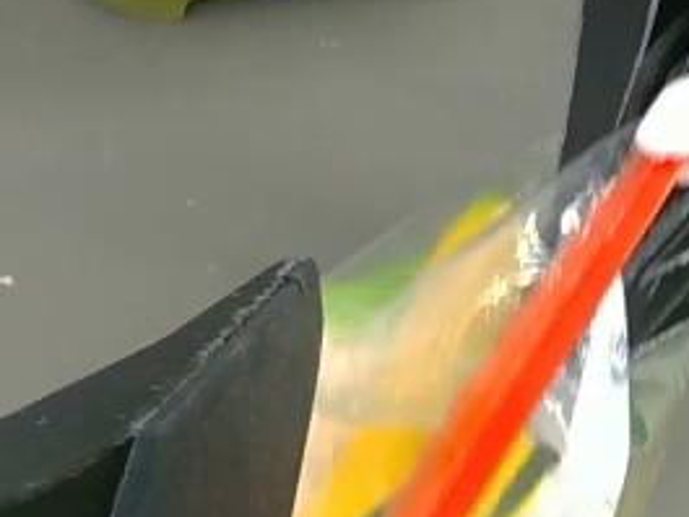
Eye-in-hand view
Of the two, the spot at pixel column 193, row 164 and the spot at pixel column 474, row 489, the farther is the spot at pixel column 193, row 164.
Going straight from the spot at pixel column 648, row 359 to the spot at pixel column 599, row 468 covers 2.8cm.
From where the picture was taken, the spot at pixel column 396, row 167 is about 46.7cm away.
